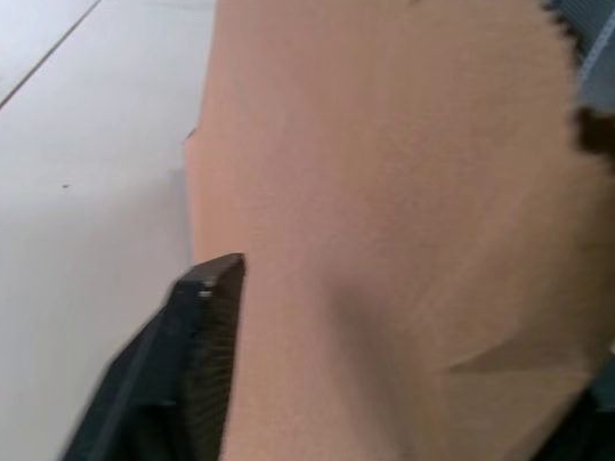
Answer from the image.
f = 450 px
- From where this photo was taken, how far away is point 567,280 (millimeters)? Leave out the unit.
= 60
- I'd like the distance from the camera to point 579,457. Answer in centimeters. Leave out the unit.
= 6.2
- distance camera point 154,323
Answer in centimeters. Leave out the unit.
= 7.0
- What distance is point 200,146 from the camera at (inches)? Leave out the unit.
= 8.2
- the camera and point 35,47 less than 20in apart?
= yep
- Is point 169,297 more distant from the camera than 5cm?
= yep
